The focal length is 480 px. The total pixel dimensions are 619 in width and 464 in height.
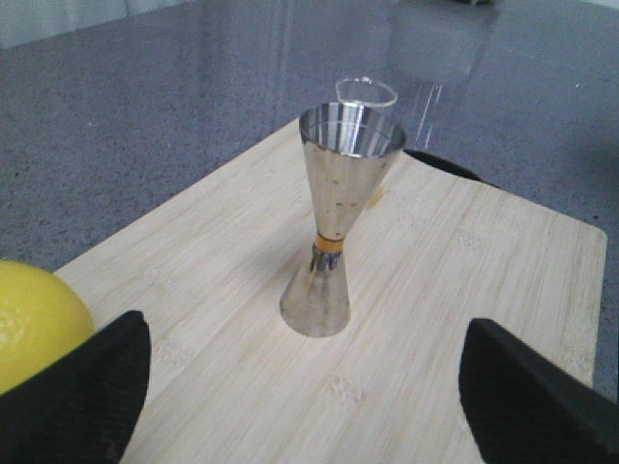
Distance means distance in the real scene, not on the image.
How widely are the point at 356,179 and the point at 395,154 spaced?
0.02 metres

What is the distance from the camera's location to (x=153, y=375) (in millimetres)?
221

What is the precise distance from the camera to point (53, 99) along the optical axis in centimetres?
44.8

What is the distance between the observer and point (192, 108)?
474 mm

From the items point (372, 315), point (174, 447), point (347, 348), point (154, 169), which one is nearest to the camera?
point (174, 447)

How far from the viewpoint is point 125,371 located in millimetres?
93

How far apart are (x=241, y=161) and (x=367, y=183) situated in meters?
0.19

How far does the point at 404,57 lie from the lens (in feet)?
2.24

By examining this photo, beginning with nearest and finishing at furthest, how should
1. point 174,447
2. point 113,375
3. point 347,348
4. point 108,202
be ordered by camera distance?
point 113,375 → point 174,447 → point 347,348 → point 108,202

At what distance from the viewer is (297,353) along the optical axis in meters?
0.24

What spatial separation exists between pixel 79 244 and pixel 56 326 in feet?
0.44

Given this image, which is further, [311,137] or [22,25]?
[22,25]

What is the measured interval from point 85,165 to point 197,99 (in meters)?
0.15

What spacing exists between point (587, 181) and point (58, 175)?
1.543 feet

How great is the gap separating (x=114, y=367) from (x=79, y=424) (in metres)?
0.01

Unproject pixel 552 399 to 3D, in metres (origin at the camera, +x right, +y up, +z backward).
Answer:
(0.039, -0.030, -0.077)

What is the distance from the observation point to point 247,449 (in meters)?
0.20

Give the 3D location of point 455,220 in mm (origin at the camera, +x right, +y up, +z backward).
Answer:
(107, -6, -353)

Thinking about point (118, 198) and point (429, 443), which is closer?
point (429, 443)

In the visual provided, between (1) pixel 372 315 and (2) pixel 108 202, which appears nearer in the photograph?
(1) pixel 372 315

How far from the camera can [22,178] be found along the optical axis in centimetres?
34.8

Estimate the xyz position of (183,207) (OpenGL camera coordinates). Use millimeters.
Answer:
(-85, 4, -318)

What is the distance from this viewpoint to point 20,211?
0.32m
